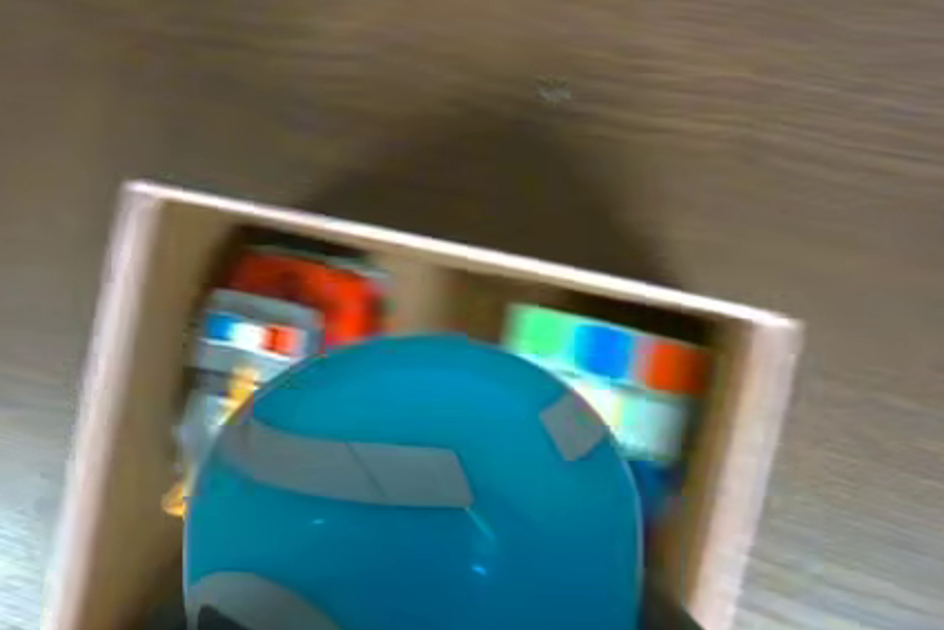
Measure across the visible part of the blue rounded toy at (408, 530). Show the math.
True span ≈ 4.6 cm
Endpoints: (185, 530), (642, 530)
Span in the image = 642 - 185 = 457 px
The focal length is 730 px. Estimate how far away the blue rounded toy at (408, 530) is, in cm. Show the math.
Distance from the camera = focal length * true span / span in the image = 730 * 4.6 / 457 = 7.3 cm
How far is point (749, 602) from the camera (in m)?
0.278
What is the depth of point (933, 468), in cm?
26.5
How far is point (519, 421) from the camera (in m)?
0.073
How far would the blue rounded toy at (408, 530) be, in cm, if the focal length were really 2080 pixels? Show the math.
Distance from the camera = focal length * true span / span in the image = 2080 * 4.6 / 457 = 20.9 cm
